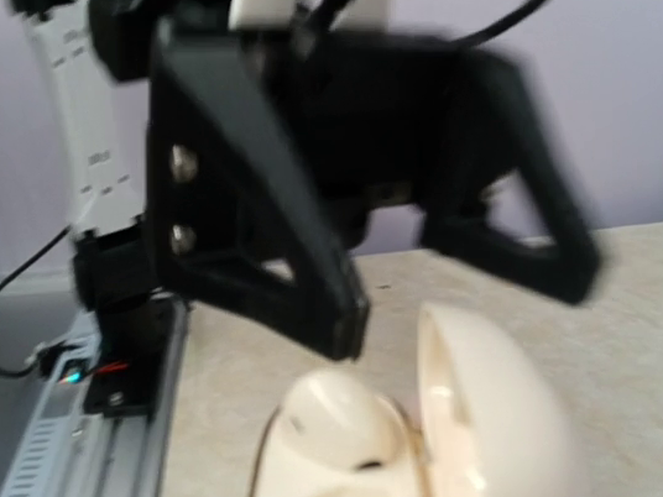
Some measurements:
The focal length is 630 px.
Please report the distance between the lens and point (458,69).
Around 17.6 cm
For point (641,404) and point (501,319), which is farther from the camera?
Point (501,319)
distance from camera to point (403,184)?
Around 20.8 cm
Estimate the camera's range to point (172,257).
Around 15.8 cm
